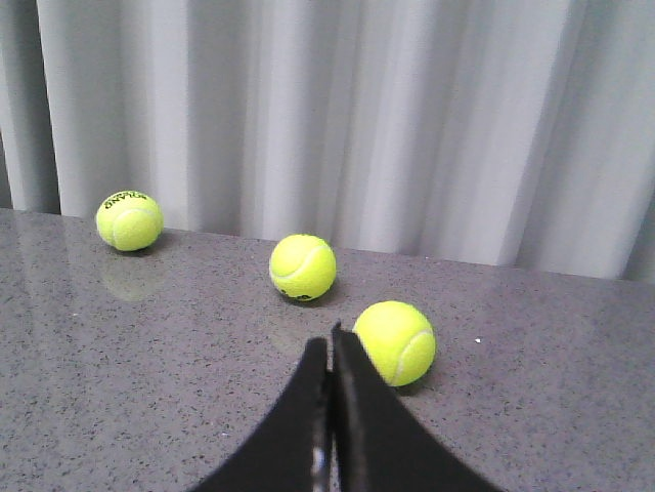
Question: distance from camera to the spot at (117, 312)? Measure in millimeters.
Answer: Roughly 465 mm from the viewpoint.

Question: Am I right that the spot at (604, 273) is closer to the camera than the spot at (419, 58), or not? (Y/N)
Answer: N.

Question: How far is the spot at (535, 339) from me, looking through this camera? Measure in millimeters.
Answer: That's 494 mm.

Question: 400 mm — is the spot at (68, 66) closer than that to the camera? (Y/N)
Answer: N.

Question: Between the spot at (342, 145) and the spot at (585, 340), which is further from where the shot was taken?
Answer: Looks like the spot at (342, 145).

